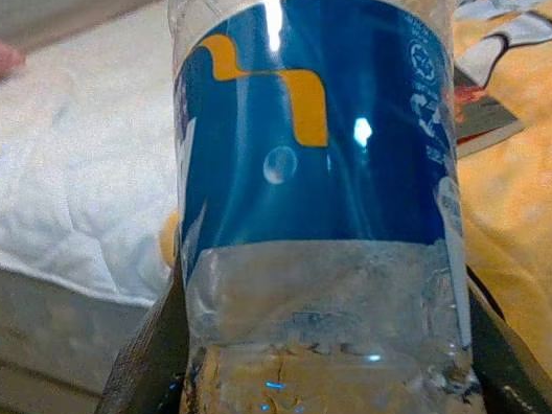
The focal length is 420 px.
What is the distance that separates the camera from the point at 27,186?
51.3cm

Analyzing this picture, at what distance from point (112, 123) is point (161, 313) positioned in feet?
1.944

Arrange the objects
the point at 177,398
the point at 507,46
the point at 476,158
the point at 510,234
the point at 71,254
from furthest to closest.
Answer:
the point at 71,254, the point at 507,46, the point at 476,158, the point at 510,234, the point at 177,398

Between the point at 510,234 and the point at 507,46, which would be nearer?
the point at 510,234

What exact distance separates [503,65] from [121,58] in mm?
793

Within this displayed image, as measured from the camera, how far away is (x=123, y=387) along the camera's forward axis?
0.203ft

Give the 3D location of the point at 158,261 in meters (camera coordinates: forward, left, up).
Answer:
(0.390, 0.108, -0.050)

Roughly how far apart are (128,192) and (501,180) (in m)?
0.350

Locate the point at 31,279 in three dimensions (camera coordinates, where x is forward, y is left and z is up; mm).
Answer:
(450, 261, -78)

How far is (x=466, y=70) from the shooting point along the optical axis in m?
0.381

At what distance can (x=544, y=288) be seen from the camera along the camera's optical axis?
231 mm

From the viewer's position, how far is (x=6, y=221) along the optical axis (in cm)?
48.5

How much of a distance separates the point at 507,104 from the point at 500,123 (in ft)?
0.084

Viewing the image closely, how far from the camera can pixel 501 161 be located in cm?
27.5

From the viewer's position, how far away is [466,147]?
29.9 cm

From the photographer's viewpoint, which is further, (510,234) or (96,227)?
(96,227)

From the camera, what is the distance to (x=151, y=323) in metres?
0.069
